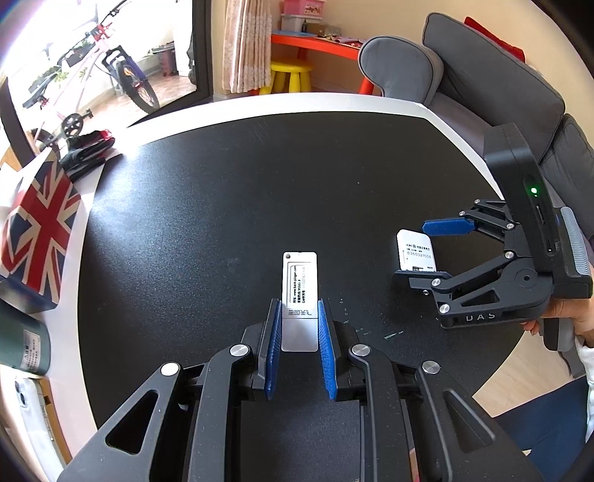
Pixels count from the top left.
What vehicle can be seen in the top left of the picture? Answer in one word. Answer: Bicycle
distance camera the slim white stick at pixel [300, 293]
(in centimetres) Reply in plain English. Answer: About 12.2 cm from the camera.
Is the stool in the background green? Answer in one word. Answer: No
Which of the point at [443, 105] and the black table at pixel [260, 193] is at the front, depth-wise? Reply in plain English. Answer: Pretty sure it's the black table at pixel [260, 193].
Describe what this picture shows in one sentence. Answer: Black gripper jaws with blue pads are positioned around a slim white labelled object on a black tabletop, while a second hand-held gripper at the right is at another white labelled object, with a grey sofa in the background.
